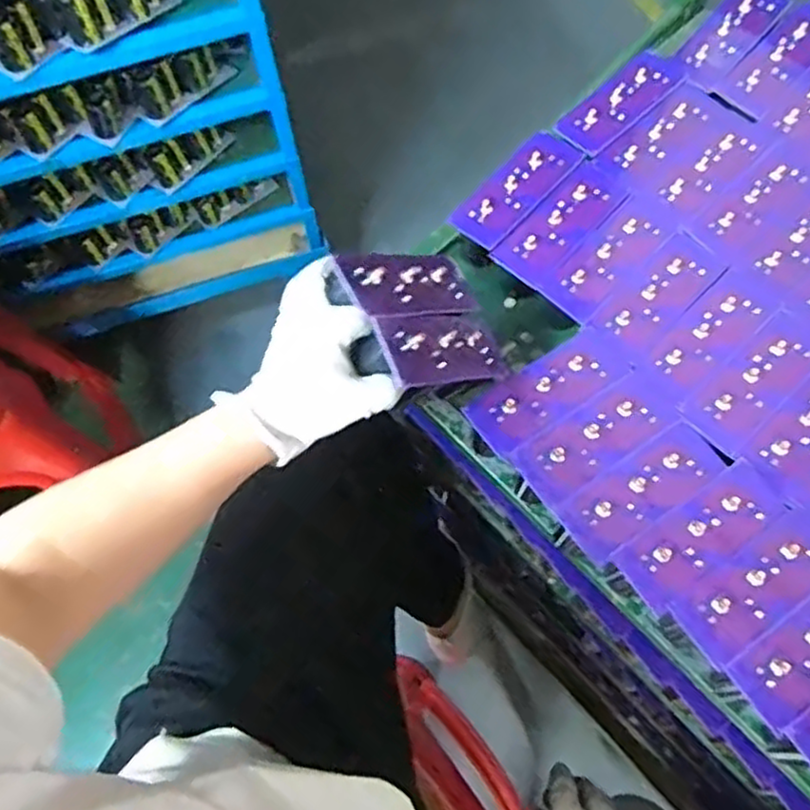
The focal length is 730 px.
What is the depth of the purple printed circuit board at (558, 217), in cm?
65.5
